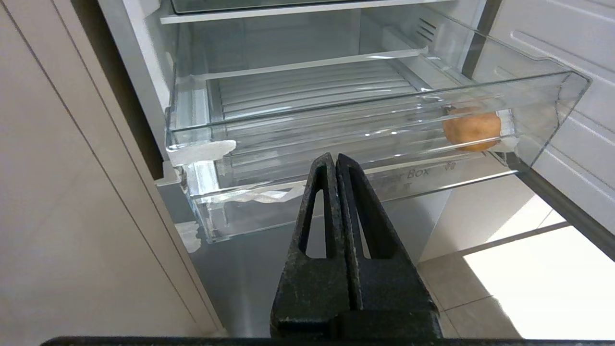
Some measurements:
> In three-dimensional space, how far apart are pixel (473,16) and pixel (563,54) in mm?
154
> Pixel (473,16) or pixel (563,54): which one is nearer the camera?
pixel (563,54)
